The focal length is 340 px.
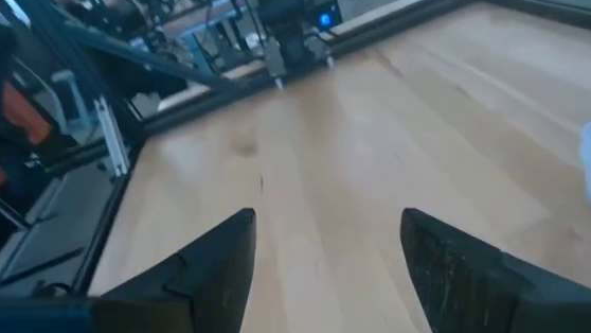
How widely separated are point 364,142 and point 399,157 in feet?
0.190

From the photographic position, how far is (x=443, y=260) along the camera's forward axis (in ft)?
0.259

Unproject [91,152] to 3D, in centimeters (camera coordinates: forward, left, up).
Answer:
(71.4, 42.3, 3.0)

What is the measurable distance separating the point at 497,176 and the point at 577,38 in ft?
0.938

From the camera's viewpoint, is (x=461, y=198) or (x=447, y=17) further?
(x=447, y=17)

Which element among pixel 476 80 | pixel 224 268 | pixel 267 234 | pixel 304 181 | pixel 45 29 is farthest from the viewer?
pixel 45 29

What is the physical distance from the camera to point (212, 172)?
509mm

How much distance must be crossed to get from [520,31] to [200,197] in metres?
0.534

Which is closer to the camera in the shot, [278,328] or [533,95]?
[278,328]

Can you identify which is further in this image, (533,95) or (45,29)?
(45,29)

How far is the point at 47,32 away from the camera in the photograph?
1.860 feet

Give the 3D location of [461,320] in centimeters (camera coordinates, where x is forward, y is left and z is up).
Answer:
(7.2, -3.6, -3.3)

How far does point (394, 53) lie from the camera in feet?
1.979

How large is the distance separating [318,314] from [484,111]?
0.300m

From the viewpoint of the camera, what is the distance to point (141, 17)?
2.081m

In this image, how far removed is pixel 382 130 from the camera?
438mm

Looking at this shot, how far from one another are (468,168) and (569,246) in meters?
0.112

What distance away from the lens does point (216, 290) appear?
6.5 cm

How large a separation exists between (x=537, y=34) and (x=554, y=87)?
15.0 cm

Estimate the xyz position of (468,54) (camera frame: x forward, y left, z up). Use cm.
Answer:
(50.8, -26.2, 16.9)

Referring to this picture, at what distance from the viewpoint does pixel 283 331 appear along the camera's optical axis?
276 mm

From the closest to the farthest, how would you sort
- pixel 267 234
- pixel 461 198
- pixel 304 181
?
1. pixel 461 198
2. pixel 267 234
3. pixel 304 181

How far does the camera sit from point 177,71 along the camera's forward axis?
2.096 feet
